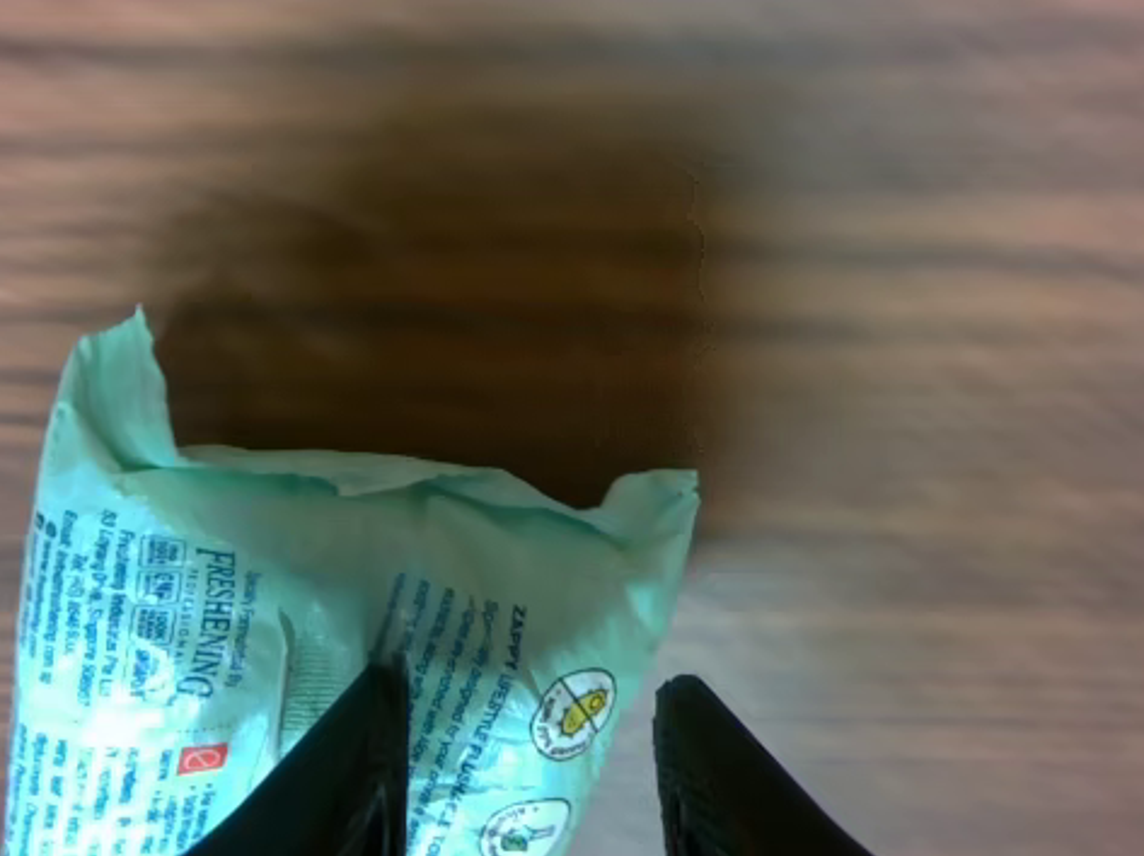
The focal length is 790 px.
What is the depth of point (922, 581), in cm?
10.9
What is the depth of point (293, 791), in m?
0.065
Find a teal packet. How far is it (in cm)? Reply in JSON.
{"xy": [240, 571], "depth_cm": 8.7}
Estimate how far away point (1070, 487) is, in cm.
10.3
